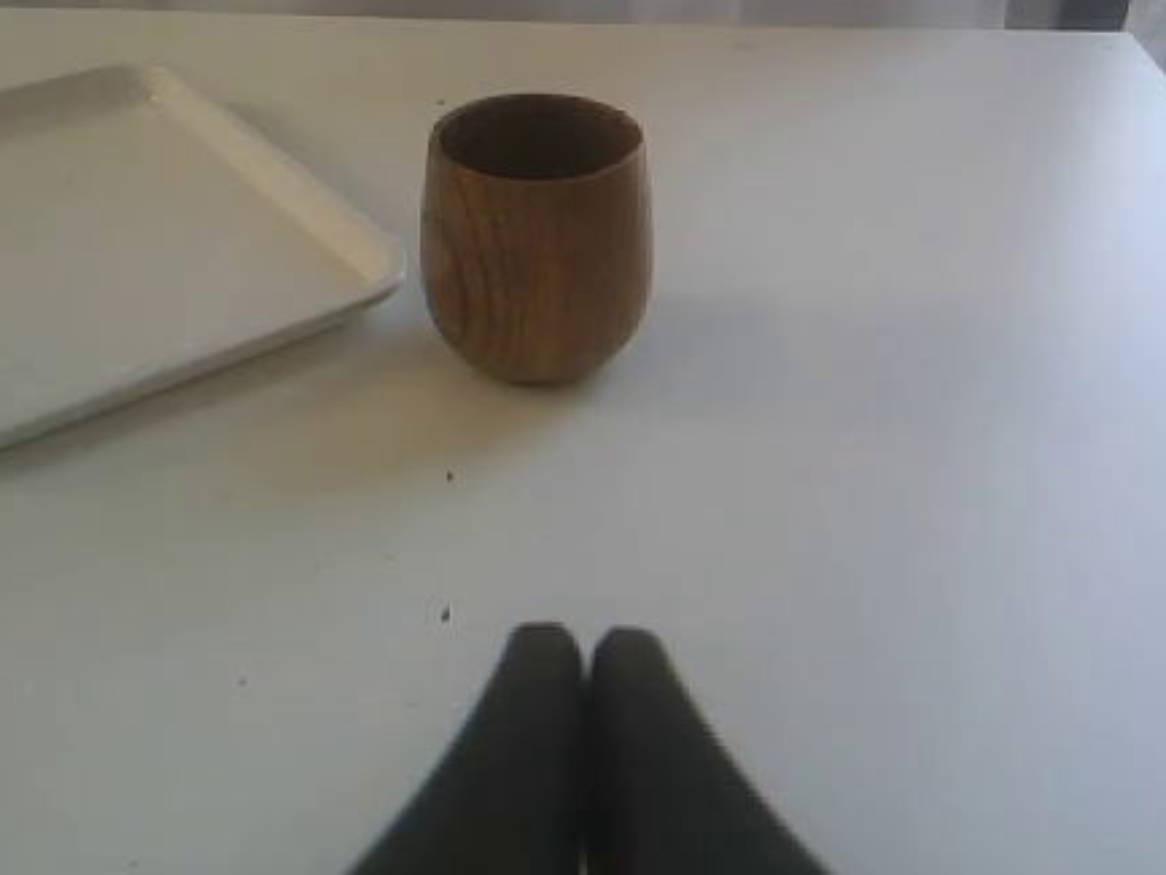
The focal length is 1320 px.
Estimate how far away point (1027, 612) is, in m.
0.38
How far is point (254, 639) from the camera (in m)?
0.36
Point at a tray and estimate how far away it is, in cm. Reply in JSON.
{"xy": [65, 254], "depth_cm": 52.4}
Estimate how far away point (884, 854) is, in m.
0.31
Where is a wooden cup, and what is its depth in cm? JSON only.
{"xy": [539, 235], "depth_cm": 42.0}
